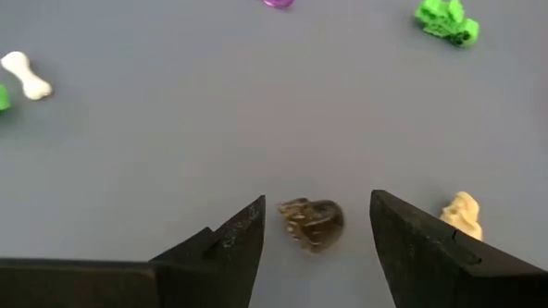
camera depth of the surface at (410, 16) = 164 mm
estimated depth of the surface at (420, 138) = 138 mm
depth of the surface at (217, 86) = 140 mm
nearer of the surface at (93, 164) and the surface at (257, 20) = The surface at (93, 164)
